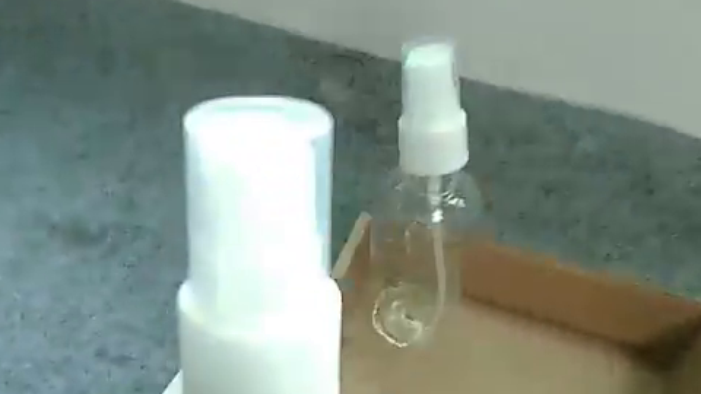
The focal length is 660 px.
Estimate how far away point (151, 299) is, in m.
0.331
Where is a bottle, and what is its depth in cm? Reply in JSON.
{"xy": [425, 213], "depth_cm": 23.9}
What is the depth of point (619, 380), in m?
0.288
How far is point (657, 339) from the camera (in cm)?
28.1
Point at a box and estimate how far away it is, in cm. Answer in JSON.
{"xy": [571, 385], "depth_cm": 28.8}
